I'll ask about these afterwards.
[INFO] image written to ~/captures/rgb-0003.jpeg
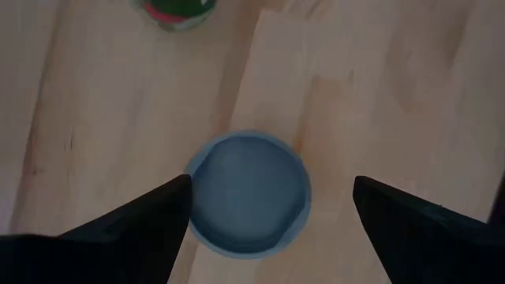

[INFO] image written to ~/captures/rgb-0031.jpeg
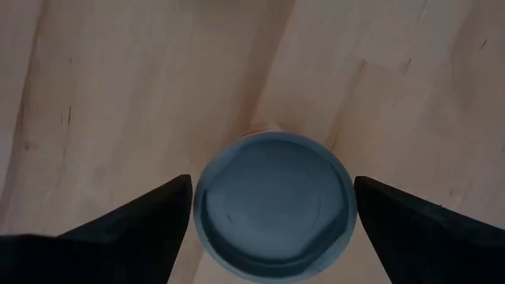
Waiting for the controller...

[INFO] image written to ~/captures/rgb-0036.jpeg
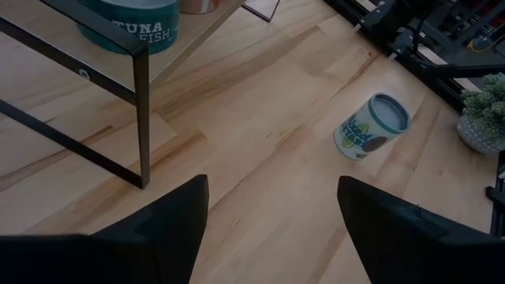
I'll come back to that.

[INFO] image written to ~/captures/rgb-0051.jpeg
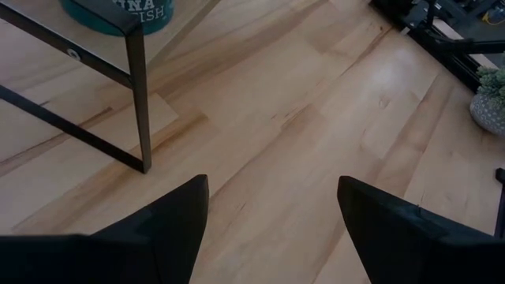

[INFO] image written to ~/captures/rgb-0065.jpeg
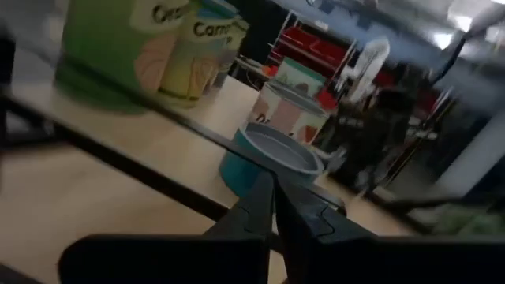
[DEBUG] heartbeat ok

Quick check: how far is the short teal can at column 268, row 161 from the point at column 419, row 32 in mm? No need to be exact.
4525 mm

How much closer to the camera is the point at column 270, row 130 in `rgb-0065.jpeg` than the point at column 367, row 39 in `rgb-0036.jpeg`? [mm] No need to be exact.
414 mm

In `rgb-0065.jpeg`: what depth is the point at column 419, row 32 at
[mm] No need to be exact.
3637 mm

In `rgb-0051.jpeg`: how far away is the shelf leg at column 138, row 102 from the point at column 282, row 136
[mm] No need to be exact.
211 mm

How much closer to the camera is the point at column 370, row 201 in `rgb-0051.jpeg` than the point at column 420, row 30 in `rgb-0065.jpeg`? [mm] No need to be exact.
3548 mm

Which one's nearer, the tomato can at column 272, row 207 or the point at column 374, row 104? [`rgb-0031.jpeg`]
the tomato can at column 272, row 207

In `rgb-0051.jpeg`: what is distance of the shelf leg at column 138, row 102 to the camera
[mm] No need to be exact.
156 mm

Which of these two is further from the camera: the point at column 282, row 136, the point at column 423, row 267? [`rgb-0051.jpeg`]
the point at column 282, row 136

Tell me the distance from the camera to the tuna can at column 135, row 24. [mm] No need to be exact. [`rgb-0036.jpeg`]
145 mm

